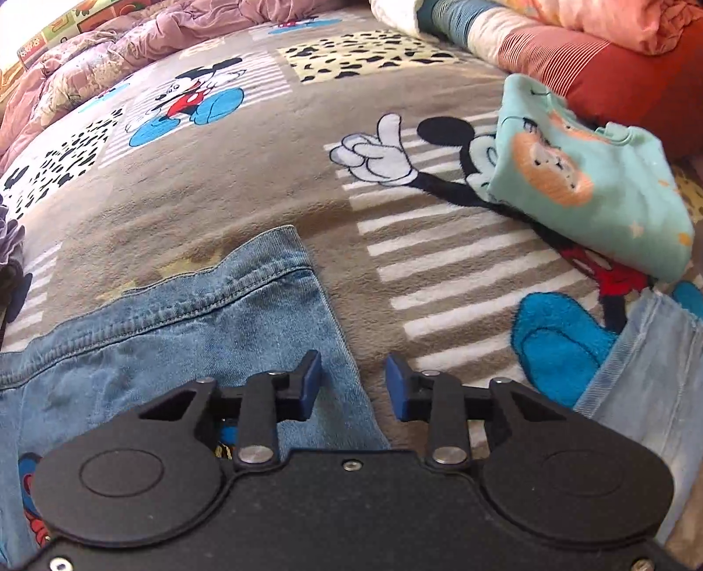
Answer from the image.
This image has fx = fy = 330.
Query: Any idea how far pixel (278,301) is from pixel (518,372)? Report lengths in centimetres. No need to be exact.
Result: 14
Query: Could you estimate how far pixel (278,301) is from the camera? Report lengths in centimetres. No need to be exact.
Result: 19
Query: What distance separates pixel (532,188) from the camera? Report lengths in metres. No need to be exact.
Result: 0.19
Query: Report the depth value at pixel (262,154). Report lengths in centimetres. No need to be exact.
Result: 29
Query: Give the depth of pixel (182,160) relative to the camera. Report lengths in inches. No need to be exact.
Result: 12
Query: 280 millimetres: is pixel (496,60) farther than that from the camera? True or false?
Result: true
